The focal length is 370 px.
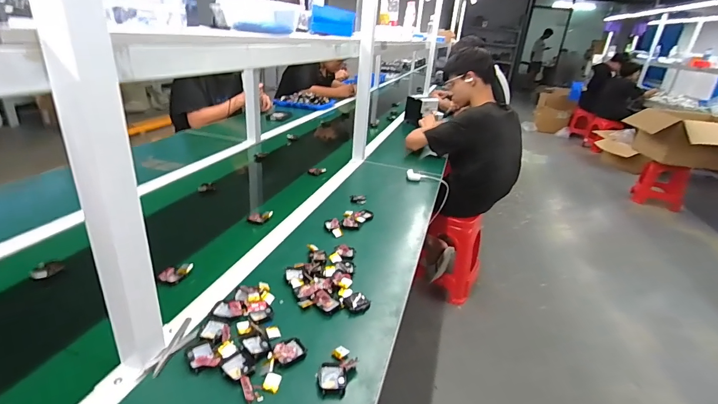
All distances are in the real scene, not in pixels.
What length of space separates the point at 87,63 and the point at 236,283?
1.372ft

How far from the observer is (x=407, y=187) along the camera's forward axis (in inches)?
46.92

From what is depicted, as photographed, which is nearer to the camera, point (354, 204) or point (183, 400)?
point (183, 400)

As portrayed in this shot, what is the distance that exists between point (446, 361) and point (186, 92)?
164.1cm

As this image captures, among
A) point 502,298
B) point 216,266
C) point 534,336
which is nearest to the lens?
point 216,266

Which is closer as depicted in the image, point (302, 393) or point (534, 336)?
point (302, 393)

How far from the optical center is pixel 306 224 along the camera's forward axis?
87.0 centimetres

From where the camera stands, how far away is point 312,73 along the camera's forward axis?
229.7 centimetres

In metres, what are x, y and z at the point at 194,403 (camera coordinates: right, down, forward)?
(-0.202, 0.247, 0.457)

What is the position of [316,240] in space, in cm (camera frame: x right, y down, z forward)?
(-9.4, 8.5, 80.8)

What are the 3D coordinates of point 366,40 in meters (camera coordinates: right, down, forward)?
(0.022, -0.504, 1.136)

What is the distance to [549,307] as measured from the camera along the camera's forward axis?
4.857 ft

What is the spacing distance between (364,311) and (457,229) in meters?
1.022

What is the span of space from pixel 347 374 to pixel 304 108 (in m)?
1.591

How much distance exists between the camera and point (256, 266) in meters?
0.709

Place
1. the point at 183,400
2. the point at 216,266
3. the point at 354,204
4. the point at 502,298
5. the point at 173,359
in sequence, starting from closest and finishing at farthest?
the point at 183,400 < the point at 173,359 < the point at 216,266 < the point at 354,204 < the point at 502,298

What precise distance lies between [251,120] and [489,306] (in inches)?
49.05

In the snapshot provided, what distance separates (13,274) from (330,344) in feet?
2.018

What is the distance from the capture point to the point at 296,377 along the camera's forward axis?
1.646ft

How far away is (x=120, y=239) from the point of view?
41.6cm

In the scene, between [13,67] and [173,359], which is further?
[173,359]

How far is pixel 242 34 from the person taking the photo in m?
0.741

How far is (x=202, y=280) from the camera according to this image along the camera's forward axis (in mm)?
695
